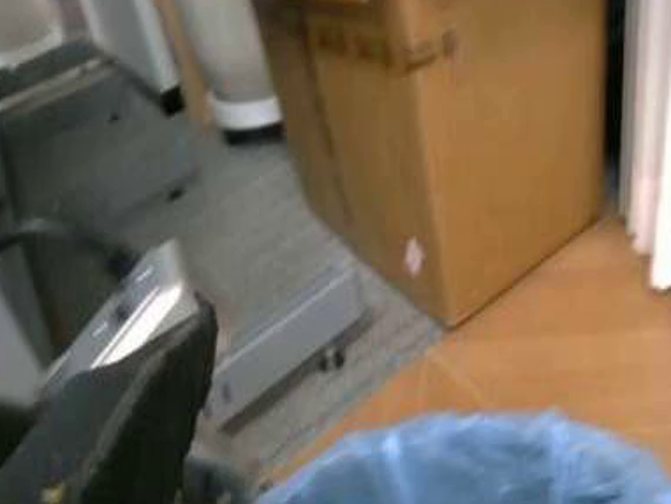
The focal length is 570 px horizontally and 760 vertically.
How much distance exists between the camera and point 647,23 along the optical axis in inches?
28.99

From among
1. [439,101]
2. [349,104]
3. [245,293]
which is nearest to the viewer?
[439,101]

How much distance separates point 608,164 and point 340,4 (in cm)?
50.6

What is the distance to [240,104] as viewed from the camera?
5.451ft

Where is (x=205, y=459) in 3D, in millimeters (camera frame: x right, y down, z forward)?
(-47, 56, 207)

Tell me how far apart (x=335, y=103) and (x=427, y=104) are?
23.0 centimetres

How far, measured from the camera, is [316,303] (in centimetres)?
81.6

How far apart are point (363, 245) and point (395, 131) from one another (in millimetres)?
251

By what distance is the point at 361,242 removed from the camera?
3.328 feet

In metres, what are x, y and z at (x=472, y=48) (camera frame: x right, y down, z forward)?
(0.176, -0.192, 0.719)

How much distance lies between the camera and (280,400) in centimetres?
82.9

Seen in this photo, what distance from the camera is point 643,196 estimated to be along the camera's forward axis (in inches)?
31.46

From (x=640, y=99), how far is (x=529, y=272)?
0.246m

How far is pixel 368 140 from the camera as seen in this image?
2.832 feet

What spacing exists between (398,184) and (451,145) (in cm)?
10.7

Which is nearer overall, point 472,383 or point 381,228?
point 472,383

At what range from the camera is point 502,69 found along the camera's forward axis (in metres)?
0.748

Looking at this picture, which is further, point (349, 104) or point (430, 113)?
point (349, 104)

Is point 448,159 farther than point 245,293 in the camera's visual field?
No

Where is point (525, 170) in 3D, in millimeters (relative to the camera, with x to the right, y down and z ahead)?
(281, -90, 817)

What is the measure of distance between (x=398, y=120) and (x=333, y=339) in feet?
0.875

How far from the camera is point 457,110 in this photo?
0.734 metres

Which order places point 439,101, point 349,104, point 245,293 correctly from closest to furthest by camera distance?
point 439,101
point 349,104
point 245,293
